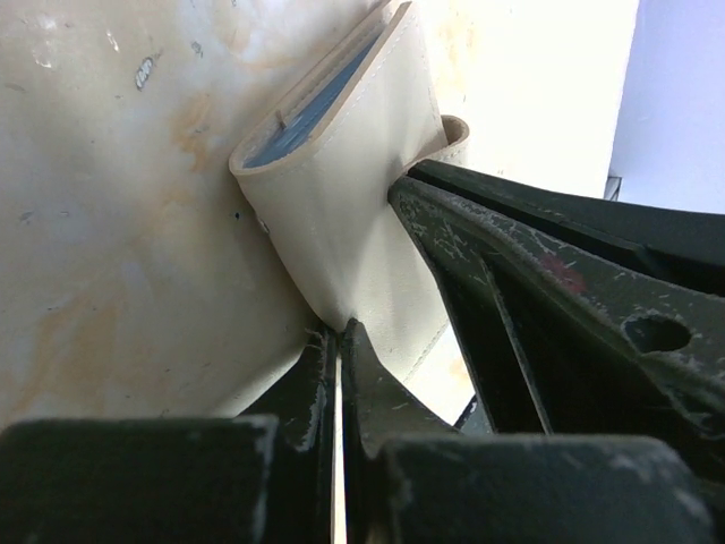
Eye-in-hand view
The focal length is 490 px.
<question>Depth check: which is nearer the camera, point (673, 162) or point (128, 406)? Return JSON.</question>
<answer>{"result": "point (128, 406)"}</answer>
<question>For the log: distance between point (128, 406) and point (90, 214), in cm? Return JSON.</question>
<answer>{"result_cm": 4.1}</answer>
<question>Estimate how far from the lens point (90, 214) is. Measure in cm. Return JSON.</question>
<answer>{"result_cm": 8.4}</answer>
